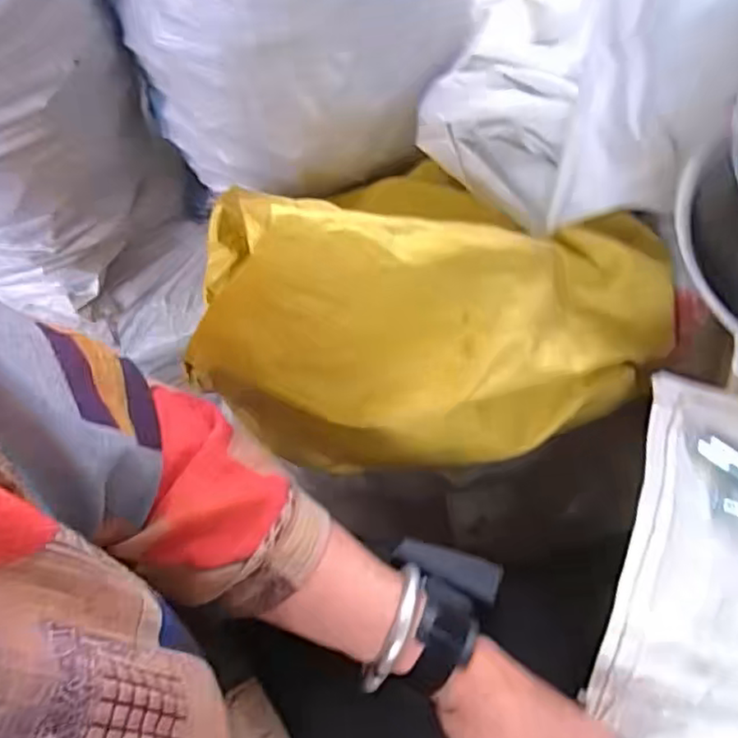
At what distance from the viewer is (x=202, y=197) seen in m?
0.69

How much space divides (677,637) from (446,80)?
1.303 ft

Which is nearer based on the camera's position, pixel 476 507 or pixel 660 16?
pixel 660 16

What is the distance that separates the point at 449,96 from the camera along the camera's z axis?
1.521 feet

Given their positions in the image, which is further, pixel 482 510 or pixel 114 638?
pixel 482 510

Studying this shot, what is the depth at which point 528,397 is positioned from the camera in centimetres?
44.4

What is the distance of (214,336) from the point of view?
1.349 feet

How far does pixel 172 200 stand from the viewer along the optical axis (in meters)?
0.68

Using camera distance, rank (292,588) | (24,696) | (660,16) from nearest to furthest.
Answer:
(24,696)
(292,588)
(660,16)

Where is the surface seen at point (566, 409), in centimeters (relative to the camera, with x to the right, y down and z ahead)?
(14.6, 3.0, 47.1)

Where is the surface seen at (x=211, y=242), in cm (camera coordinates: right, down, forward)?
(-14.2, -11.4, 57.5)

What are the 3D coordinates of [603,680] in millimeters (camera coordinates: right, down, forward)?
(140, 187, 382)

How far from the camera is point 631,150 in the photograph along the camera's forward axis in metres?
0.45

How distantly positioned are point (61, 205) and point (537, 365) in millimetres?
424

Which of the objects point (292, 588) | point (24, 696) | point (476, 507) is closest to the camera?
point (24, 696)

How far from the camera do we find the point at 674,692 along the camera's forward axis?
371 millimetres

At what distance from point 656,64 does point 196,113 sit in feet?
1.14

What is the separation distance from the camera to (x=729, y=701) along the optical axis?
0.37m

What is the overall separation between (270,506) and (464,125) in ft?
1.02

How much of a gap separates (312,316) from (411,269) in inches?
2.64

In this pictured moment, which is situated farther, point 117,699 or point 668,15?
point 668,15

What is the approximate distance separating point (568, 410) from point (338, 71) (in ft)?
0.94

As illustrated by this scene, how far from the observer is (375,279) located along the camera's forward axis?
377mm
